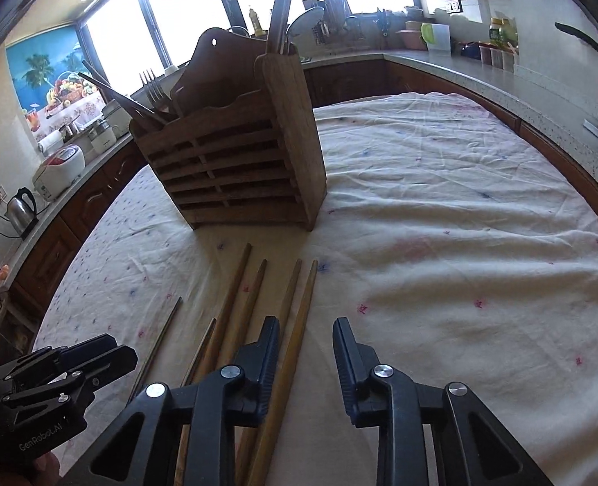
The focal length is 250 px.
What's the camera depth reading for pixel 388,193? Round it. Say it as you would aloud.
Twenty-two centimetres.
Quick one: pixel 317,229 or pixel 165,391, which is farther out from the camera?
Pixel 317,229.
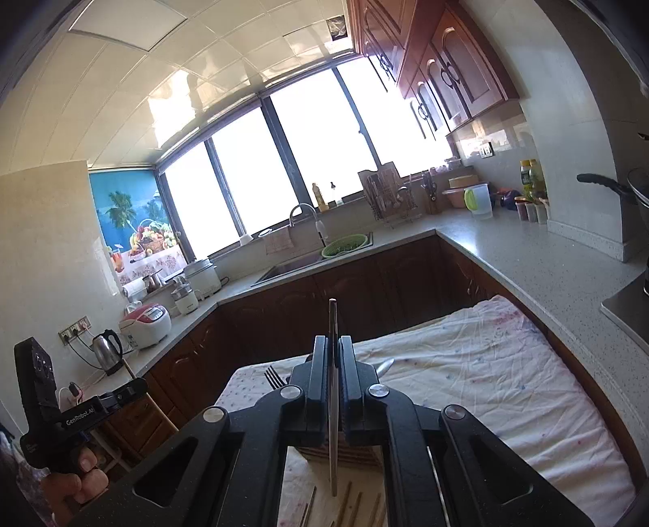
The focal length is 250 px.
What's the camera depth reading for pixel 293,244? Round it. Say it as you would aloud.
One hundred ninety-one centimetres.
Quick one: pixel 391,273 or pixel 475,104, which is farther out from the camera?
Pixel 391,273.
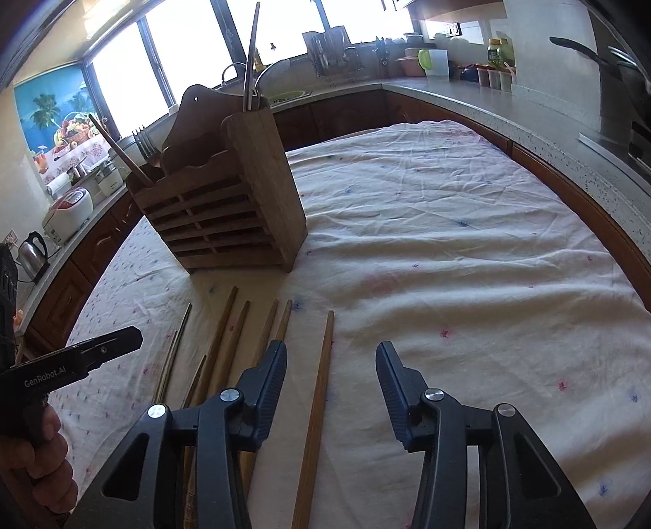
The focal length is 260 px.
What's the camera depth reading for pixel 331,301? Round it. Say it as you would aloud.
Nineteen centimetres.
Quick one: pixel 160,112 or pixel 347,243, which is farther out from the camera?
Pixel 160,112.
